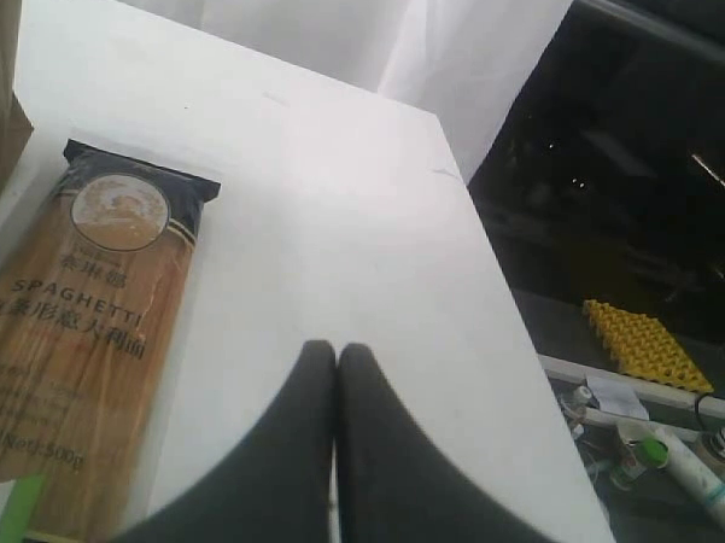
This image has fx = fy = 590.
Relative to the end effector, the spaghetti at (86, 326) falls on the left.
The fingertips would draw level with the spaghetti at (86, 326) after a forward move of 14.8 centimetres.
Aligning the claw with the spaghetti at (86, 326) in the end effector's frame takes 11.6 centimetres left and 7.1 centimetres down.
